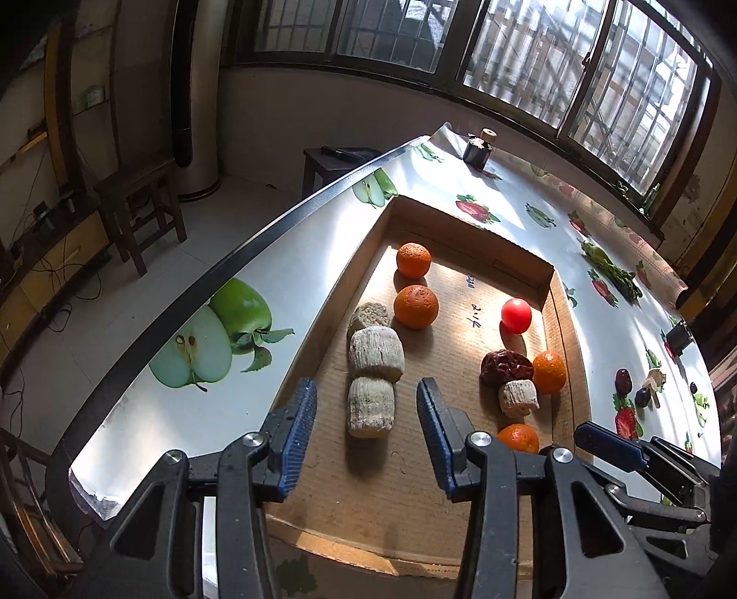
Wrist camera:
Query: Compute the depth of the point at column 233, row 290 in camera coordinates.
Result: 17.8 cm.
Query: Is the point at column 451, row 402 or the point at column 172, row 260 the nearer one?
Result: The point at column 451, row 402.
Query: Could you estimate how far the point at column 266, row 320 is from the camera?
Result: 18.7 cm.
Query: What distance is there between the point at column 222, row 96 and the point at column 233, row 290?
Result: 191.0 cm.
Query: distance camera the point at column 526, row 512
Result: 13.6 cm.
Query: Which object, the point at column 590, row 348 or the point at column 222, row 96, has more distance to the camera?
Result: The point at column 222, row 96.
